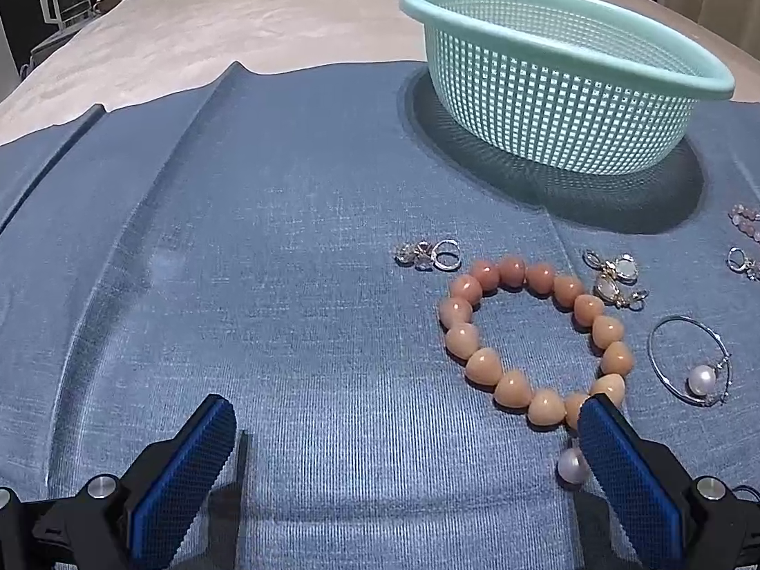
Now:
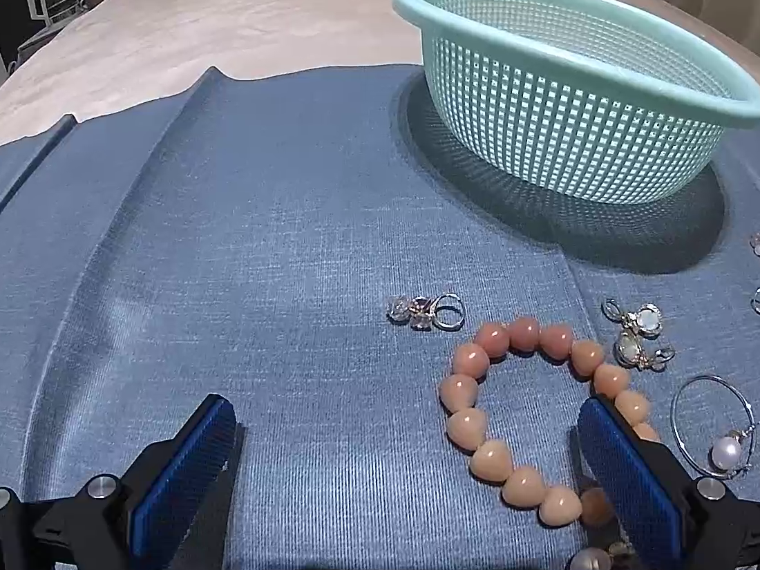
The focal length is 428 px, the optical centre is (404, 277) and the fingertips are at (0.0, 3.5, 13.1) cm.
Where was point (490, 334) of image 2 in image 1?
[482, 269]
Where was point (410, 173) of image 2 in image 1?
[414, 148]
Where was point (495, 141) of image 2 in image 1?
[491, 122]
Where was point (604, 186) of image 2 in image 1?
[587, 158]
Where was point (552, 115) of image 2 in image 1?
[543, 97]
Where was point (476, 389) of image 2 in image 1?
[470, 312]
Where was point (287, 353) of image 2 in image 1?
[308, 288]
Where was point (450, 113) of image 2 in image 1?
[449, 98]
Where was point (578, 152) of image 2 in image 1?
[567, 127]
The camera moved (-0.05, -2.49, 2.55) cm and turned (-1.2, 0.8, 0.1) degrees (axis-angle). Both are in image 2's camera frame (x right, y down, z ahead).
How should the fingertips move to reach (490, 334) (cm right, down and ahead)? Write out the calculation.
In image 1: (482, 269)
Lens distortion: small
Corrected for the turn = (482, 269) rotated by (1.2, -0.8, -0.1) degrees = (476, 260)
Disparity in y = 260 - 334 = -74 px
Pixels from centre = 260 - 277 = -17 px
Depth = (focal length * move down - pixels from centre * move ahead) / disparity = (428 * (-2.49) - (-17) * 2.55) / (-74) = (-1065.72 - (-43.35)) / (-74) = -1022.37 / (-74) = 13.8 cm
Right of the camera = (x - centre x) * depth / focal length = (490 - 404) * 13.8 / 428 = 2.8 cm
Down from the camera = (y - centre y) * depth / focal length = (334 - 277) * 13.8 / 428 = 1.8 cm
Offset = (right, down, depth) - fingertips = (2.8, 1.8, 13.8) - (0.0, 3.5, 13.1) = (2.8, -1.7, 0.7) cm
If I closed now, would that point be between the fingertips? maybe
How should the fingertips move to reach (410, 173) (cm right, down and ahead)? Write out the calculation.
In image 1: (414, 148)
Lens distortion: small
Corrected for the turn = (414, 148) rotated by (1.2, -0.8, -0.1) degrees = (408, 138)
Disparity in y = 138 - 173 = -35 px
Pixels from centre = 138 - 277 = -139 px
Depth = (focal length * move down - pixels from centre * move ahead) / disparity = (428 * (-2.49) - (-139) * 2.55) / (-35) = (-1065.72 - (-354.45)) / (-35) = -711.27 / (-35) = 20.3 cm
Right of the camera = (x - centre x) * depth / focal length = (410 - 404) * 20.3 / 428 = 0.3 cm
Down from the camera = (y - centre y) * depth / focal length = (173 - 277) * 20.3 / 428 = -4.9 cm
Offset = (right, down, depth) - fingertips = (0.3, -4.9, 20.3) - (0.0, 3.5, 13.1) = (0.3, -8.4, 7.2) cm
If I closed now, would that point be between the fingertips? no
